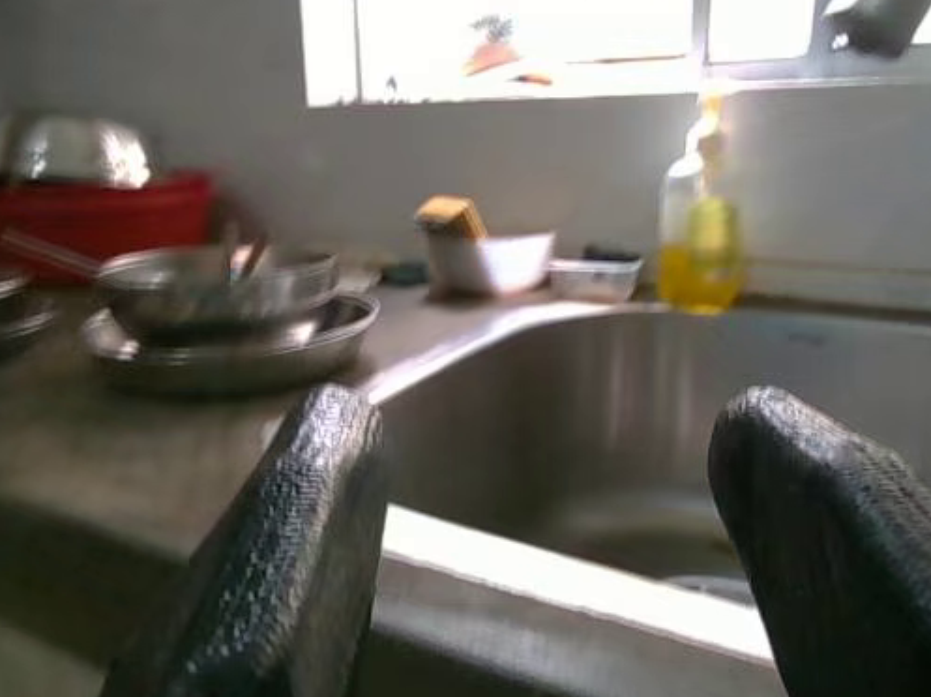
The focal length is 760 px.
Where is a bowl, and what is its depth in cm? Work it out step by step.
Position in the image: (171, 296)
Edge pixels: (106, 299), (334, 288)
Apparent size = sqrt((334 - 106)^2 + (299 - 288)^2) = 228 px
True size ≈ 13.2 cm
Depth = focal length * true size / apparent size = 760 * 13.2 / 228 = 44.0 cm
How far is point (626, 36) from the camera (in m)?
0.832
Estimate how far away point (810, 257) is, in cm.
66.9
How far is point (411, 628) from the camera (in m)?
0.212
